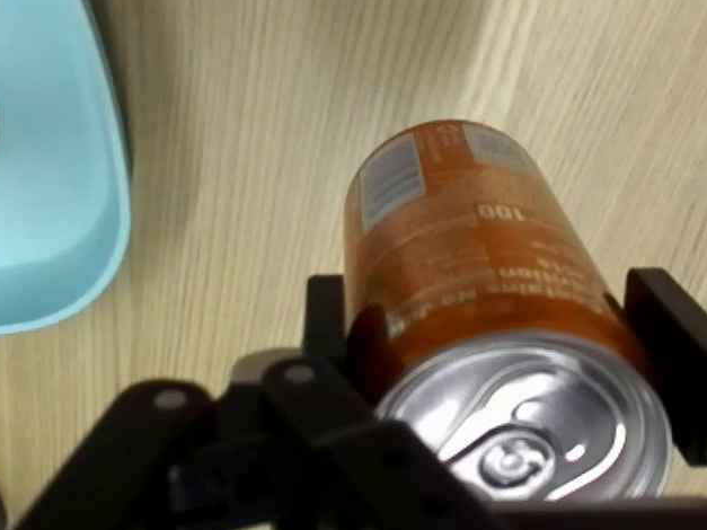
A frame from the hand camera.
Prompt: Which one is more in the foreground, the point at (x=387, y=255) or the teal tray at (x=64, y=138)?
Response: the point at (x=387, y=255)

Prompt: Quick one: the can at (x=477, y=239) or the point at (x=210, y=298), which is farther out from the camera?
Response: the point at (x=210, y=298)

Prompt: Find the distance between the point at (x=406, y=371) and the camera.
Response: 133 mm

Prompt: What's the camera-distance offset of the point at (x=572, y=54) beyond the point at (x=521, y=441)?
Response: 155 mm

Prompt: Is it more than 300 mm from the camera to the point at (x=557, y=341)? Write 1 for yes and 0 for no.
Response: 0

